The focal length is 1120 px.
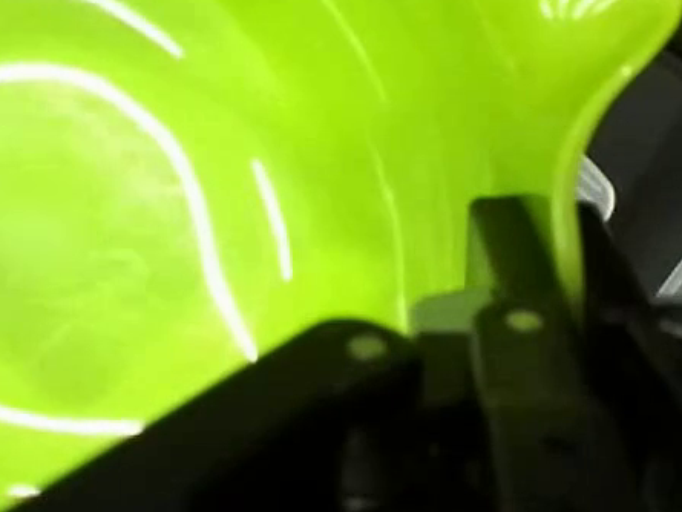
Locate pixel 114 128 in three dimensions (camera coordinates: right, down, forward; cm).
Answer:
(-4.5, -2.6, 22.3)

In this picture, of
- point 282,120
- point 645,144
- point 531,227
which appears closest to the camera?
point 531,227

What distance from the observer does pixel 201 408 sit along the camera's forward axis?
4.35 inches

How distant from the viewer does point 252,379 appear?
0.12 metres

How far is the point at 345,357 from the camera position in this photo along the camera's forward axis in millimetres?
118

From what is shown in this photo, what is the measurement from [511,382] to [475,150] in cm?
8.6

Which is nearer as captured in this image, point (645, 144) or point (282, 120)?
point (282, 120)

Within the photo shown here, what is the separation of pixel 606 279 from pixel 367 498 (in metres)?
0.04

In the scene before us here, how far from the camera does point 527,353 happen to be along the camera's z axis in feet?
0.40

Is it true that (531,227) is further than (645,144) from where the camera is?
No

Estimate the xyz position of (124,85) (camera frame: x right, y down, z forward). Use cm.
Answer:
(-4.3, -3.4, 22.1)

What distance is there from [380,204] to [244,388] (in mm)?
105

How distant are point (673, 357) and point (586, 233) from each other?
0.04m

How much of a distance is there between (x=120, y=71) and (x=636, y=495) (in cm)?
15.5

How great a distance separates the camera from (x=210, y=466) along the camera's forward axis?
0.10 meters

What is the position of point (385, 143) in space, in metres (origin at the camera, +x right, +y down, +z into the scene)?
(0.008, -0.021, 0.210)

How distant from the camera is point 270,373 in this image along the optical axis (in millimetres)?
117

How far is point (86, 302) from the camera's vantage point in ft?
0.74

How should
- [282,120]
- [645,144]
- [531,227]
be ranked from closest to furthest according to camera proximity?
[531,227] → [282,120] → [645,144]

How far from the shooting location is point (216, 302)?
22.8 centimetres

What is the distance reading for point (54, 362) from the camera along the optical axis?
22.7cm
